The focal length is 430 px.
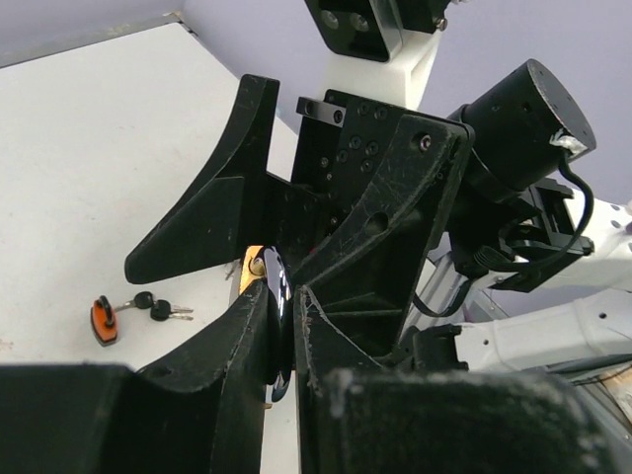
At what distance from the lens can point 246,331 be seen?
3.78 inches

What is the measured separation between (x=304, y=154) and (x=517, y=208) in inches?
5.34

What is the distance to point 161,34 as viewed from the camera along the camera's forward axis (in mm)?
798

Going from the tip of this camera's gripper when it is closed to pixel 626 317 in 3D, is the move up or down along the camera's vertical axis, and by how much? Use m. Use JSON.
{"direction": "down", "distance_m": 0.061}

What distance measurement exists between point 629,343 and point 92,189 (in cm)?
65.4

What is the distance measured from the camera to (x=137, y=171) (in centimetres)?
62.1

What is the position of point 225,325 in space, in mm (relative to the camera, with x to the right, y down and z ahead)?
(-22, 21, 101)

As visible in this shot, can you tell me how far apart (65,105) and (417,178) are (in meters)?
0.647

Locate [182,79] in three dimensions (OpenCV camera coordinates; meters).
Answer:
(-0.242, -0.284, 0.762)

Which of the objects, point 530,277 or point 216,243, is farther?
point 530,277

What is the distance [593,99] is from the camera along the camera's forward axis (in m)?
0.596

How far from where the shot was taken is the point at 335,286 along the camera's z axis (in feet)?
0.542

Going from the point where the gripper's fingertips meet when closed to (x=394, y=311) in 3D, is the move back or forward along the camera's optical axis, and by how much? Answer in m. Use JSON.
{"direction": "forward", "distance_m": 0.026}

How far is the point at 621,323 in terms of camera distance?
431 mm

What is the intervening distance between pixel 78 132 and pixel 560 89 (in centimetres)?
61.3

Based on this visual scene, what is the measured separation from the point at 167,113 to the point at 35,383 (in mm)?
744

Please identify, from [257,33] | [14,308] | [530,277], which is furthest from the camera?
[257,33]

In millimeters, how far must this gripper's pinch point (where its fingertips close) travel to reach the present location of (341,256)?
25

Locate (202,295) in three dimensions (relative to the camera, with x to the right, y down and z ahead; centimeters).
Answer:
(-15.3, 7.9, 57.0)

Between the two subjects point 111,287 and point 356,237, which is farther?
point 111,287

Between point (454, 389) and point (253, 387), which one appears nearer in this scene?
point (454, 389)

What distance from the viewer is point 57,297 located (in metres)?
0.484

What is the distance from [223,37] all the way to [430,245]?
83.1cm

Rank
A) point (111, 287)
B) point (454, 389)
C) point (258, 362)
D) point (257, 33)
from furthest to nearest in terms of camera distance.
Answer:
point (257, 33) → point (111, 287) → point (258, 362) → point (454, 389)

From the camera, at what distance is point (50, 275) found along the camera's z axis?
49.3 cm

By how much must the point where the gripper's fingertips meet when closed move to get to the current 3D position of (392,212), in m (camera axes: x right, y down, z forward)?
(0.039, -0.027, 0.005)

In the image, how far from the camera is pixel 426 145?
156mm
